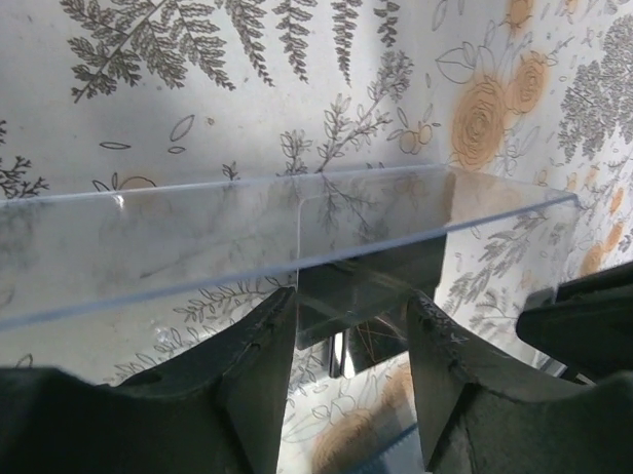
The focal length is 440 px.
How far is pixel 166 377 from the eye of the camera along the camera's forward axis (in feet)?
0.251

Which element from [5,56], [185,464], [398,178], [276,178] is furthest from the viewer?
[398,178]

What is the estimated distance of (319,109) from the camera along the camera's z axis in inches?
5.89

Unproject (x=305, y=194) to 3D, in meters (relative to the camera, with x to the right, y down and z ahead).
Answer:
(-0.003, -0.014, 0.146)

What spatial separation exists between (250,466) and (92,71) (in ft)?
0.319

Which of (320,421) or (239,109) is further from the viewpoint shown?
(320,421)

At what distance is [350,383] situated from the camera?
208mm

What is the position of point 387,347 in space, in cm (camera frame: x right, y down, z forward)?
(3.3, 5.1, 20.0)

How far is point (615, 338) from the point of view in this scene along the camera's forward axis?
13.9cm

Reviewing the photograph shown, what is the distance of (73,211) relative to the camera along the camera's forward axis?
0.385 feet

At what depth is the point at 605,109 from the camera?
0.898ft

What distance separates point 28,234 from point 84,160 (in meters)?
0.022

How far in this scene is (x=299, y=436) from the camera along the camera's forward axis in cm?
19.8

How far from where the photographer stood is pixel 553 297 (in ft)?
0.547

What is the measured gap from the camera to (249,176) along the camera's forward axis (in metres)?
0.143

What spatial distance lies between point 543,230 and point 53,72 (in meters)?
0.269

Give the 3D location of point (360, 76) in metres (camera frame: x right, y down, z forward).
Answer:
(0.016, -0.056, 0.155)

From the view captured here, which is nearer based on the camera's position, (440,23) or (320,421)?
(440,23)

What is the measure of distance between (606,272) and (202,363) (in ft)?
0.483

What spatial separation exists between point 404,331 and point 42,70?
16.2 cm

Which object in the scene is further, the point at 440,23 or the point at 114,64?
the point at 440,23

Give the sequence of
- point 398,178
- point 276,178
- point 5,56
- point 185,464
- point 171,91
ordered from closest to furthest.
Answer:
point 185,464 < point 5,56 < point 171,91 < point 276,178 < point 398,178

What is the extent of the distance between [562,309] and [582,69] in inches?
6.50
